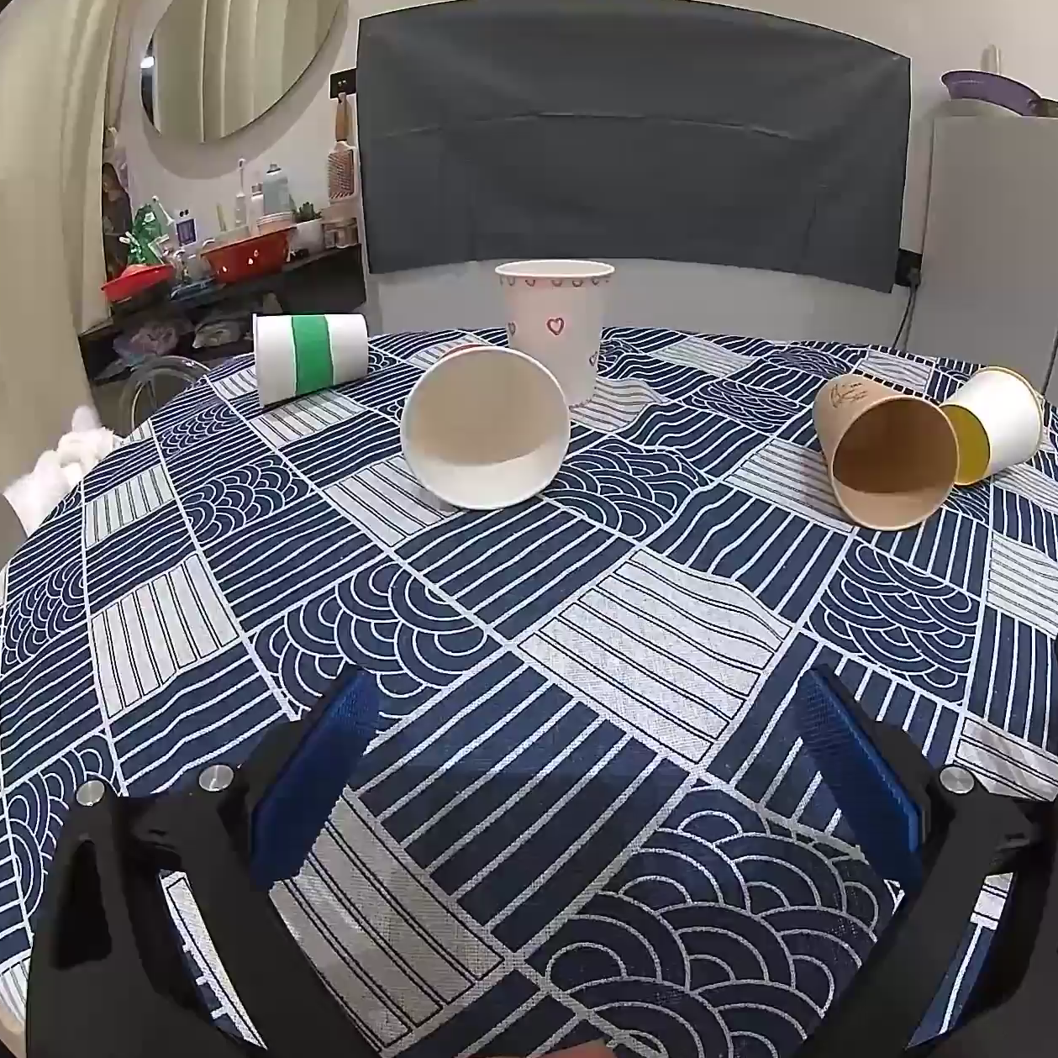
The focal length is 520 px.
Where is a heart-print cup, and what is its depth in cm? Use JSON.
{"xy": [555, 297], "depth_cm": 27.3}
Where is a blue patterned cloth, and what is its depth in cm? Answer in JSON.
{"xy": [587, 829], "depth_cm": 11.9}
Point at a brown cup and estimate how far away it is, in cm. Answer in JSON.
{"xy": [891, 449], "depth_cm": 25.2}
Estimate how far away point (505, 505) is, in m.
0.234
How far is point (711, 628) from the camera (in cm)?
17.7
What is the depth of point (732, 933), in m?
0.093
